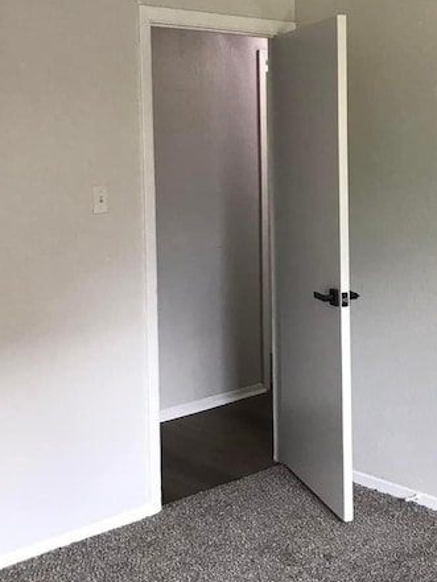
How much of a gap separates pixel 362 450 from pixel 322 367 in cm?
56

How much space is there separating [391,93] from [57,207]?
4.72ft

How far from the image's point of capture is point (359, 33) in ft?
11.4

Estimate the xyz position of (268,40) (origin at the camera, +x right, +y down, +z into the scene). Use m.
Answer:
(0.23, -1.14, 3.67)

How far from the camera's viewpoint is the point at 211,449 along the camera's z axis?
4216 millimetres

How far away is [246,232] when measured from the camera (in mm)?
4958

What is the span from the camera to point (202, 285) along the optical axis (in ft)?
15.7

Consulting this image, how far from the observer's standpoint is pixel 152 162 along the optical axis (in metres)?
3.36

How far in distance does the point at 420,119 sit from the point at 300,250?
75 cm

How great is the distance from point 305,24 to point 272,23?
0.16m

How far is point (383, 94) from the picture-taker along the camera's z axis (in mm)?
3402

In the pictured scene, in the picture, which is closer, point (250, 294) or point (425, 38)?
point (425, 38)

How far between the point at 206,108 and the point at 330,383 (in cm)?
197

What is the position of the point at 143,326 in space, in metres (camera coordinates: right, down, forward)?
(-0.30, 0.14, 3.42)

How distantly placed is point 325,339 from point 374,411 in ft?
1.66

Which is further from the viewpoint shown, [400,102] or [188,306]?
[188,306]

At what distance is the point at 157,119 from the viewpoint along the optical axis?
445 cm

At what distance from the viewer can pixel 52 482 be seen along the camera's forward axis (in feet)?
10.7

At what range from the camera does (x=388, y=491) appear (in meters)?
3.64

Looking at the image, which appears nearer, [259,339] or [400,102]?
[400,102]

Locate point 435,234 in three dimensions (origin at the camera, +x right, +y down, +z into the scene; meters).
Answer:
(0.88, -0.23, 3.30)
